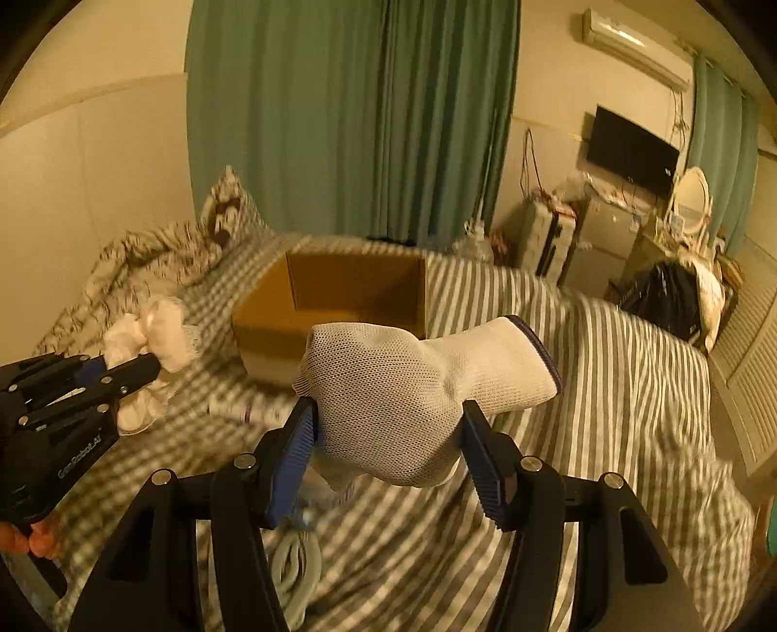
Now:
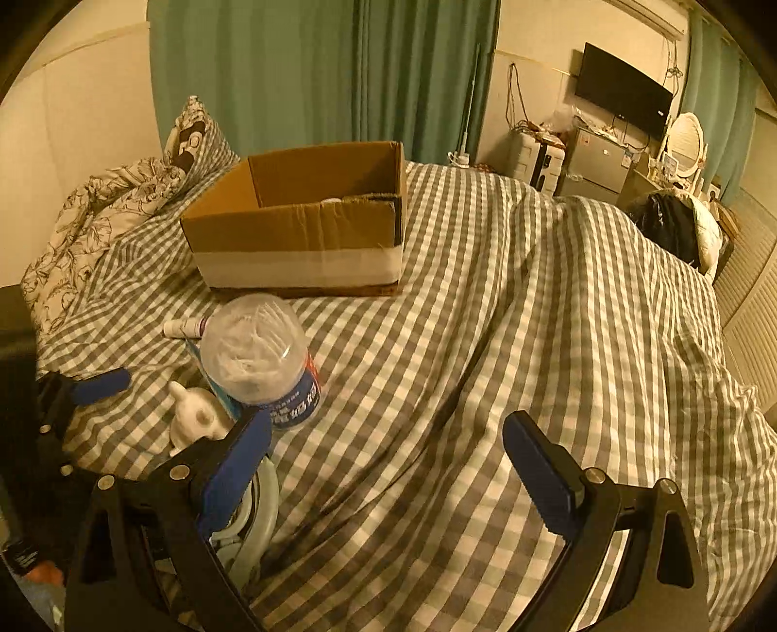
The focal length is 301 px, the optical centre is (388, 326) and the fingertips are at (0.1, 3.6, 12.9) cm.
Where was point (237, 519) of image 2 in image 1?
[287, 577]
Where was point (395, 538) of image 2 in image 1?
[408, 593]
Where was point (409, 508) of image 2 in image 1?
[419, 573]
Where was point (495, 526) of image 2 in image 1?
[480, 588]
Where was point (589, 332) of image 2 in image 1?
[570, 446]
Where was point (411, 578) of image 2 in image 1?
[419, 620]
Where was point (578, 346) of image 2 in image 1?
[558, 461]
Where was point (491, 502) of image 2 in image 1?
[479, 573]
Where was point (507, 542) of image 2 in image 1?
[486, 600]
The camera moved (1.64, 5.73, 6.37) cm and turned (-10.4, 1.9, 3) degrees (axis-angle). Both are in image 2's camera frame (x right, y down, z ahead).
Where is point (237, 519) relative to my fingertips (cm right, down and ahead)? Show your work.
Match in image 1: (287, 577)
Lens distortion: too large to triangulate
Estimated depth ≈ 14.5 cm
Right of the camera ≈ -9.7 cm
Down from the camera ≈ 12.4 cm
Offset = (right, down, depth) - fingertips = (-9.7, 12.4, 14.5) - (0.1, 3.6, 12.9) = (-9.8, 8.8, 1.6) cm
Between the fingers? no
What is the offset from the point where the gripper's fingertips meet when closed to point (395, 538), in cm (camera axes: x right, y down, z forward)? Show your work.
Match in image 1: (408, 593)
Lens distortion: too large to triangulate
Estimated depth ≈ 15.0 cm
Right of the camera ≈ 0.4 cm
Down from the camera ≈ 12.9 cm
Offset = (right, down, depth) - fingertips = (0.4, 12.9, 15.0) - (0.1, 3.6, 12.9) = (0.3, 9.3, 2.1) cm
Between the fingers? no
